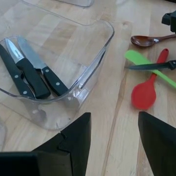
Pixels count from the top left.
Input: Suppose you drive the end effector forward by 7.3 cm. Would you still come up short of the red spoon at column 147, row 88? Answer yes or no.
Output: Yes
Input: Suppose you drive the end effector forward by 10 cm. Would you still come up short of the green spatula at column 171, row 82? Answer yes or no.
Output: Yes
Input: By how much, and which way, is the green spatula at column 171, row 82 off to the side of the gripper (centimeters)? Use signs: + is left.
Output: -13
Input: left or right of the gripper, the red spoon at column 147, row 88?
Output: right
